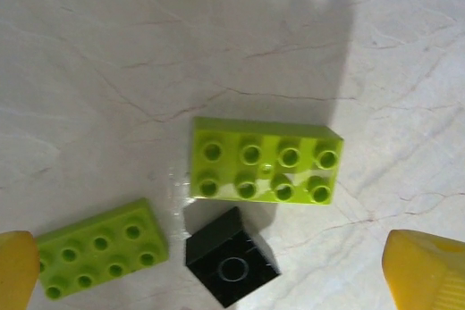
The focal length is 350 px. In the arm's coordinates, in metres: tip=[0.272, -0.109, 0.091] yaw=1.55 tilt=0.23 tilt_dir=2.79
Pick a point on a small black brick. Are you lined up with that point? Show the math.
Small black brick: pixel (232, 262)
Going straight down, the gripper lands at: (198, 169)
Gap right in the image ≈ 0.015 m
Gap up in the image ≈ -0.045 m
Image right, in the arm's axes = (cos(yaw), sin(yaw)) = (cos(1.55), sin(1.55)) = (0.021, 1.000)
Image up, in the arm's axes = (-sin(yaw), cos(yaw)) = (-1.000, 0.021)
Move = gap right * image right + gap up * image up = 0.015 * (0.021, 1.000) + (-0.045) * (-1.000, 0.021) = (0.045, 0.014) m
New position = tip + move = (0.272, -0.109) + (0.045, 0.014) = (0.317, -0.095) m
Length of the move = sqrt(0.045^2 + 0.014^2) = 0.047 m
Lined up (within 0.02 m)? 0.047 >= 0.02, so no
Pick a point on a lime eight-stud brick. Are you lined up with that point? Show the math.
Lime eight-stud brick: pixel (266, 161)
Going straight down, the gripper lands at: (198, 169)
Gap right in the image ≈ 0.029 m
Gap up in the image ≈ 0.004 m
Image right, in the arm's axes = (cos(yaw), sin(yaw)) = (cos(1.55), sin(1.55)) = (0.021, 1.000)
Image up, in the arm's axes = (-sin(yaw), cos(yaw)) = (-1.000, 0.021)
Move = gap right * image right + gap up * image up = 0.029 * (0.021, 1.000) + 0.004 * (-1.000, 0.021) = (-0.003, 0.029) m
New position = tip + move = (0.272, -0.109) + (-0.003, 0.029) = (0.269, -0.080) m
Length of the move = sqrt((-0.003)^2 + 0.029^2) = 0.029 m
Lined up (within 0.02 m)? 0.029 >= 0.02, so no
